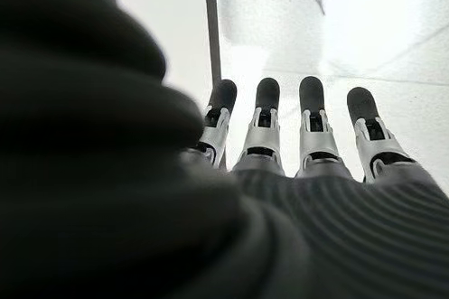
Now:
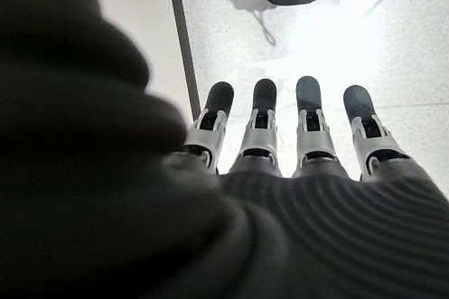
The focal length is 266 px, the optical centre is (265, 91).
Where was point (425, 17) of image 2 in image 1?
out of view
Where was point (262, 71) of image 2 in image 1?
[283, 28]
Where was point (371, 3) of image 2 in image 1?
out of view
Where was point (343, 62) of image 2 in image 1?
[369, 28]
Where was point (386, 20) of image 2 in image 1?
out of view
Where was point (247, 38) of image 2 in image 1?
out of view
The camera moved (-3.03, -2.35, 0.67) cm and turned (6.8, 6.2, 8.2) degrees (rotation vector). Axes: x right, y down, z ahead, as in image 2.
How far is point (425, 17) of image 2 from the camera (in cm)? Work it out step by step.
In image 1: out of view, so can't triangulate
Depth by eye ≈ 51.2 cm
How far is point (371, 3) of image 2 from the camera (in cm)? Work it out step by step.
In image 1: out of view, so can't triangulate
Depth by eye ≈ 51.3 cm
